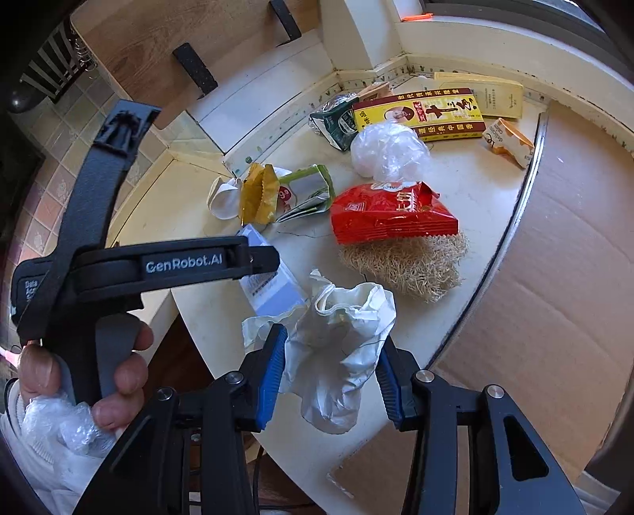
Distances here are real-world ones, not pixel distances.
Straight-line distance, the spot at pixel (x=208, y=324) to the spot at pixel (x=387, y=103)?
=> Approx. 294 millimetres
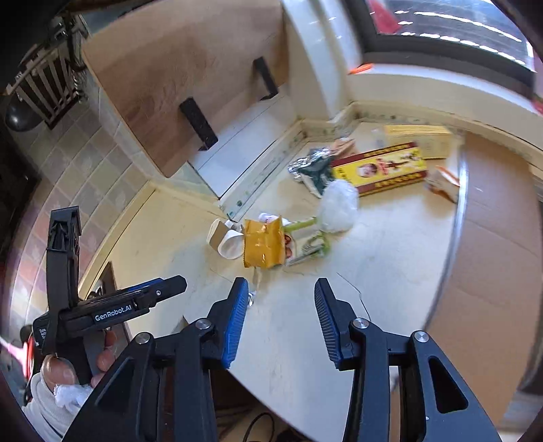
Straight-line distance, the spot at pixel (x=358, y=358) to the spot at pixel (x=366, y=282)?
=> Approx. 158 millimetres
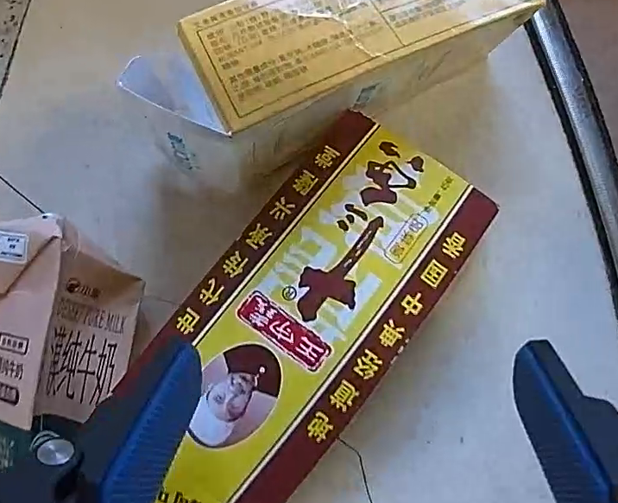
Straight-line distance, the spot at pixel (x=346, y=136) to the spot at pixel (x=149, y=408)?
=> Approx. 109 millimetres
